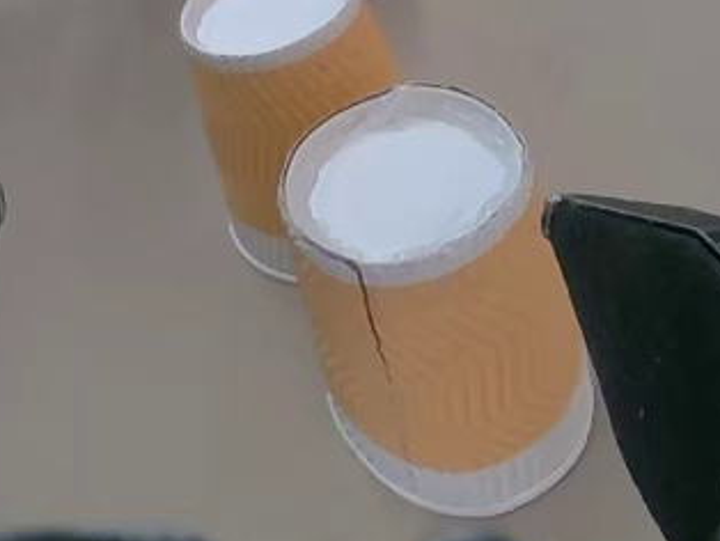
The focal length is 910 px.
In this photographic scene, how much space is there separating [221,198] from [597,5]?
0.158m

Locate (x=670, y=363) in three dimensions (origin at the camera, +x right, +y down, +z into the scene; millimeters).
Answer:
(27, 8, 86)

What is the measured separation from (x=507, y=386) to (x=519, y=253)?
0.108ft

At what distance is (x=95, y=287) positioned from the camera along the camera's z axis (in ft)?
0.993

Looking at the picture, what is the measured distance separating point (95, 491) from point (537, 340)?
12.9 cm

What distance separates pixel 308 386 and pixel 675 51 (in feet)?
0.568

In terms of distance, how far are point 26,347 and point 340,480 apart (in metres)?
0.117

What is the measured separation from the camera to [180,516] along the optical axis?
0.244m

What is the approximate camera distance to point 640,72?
0.320 metres

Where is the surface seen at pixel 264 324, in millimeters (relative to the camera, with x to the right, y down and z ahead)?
(-30, 16, 281)

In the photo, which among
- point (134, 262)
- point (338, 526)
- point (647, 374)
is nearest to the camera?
point (647, 374)

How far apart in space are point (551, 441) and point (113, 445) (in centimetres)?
12.0

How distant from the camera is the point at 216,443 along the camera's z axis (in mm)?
257

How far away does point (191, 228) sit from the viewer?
313 millimetres

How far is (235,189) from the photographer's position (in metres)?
0.277

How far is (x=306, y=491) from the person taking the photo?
0.243 metres

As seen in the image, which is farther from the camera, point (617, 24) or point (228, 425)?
point (617, 24)

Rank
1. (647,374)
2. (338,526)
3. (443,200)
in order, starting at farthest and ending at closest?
(338,526) > (443,200) > (647,374)

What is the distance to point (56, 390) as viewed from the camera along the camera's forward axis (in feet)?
0.912

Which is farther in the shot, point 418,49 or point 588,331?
point 418,49

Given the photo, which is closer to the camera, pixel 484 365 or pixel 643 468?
pixel 643 468

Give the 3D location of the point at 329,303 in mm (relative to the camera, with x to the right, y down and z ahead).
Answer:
(-7, 7, 200)

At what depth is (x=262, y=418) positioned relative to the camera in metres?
0.260
